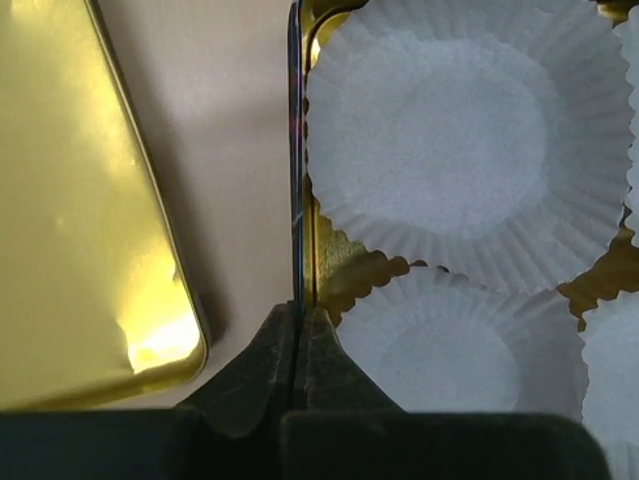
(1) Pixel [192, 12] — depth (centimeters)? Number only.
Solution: 16.0
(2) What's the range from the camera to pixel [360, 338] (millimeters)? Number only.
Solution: 145
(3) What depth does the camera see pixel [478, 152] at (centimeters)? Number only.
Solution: 13.0
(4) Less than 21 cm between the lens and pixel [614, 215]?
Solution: Yes
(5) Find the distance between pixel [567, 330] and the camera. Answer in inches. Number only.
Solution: 5.4
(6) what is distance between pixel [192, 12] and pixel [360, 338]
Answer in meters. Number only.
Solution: 0.111
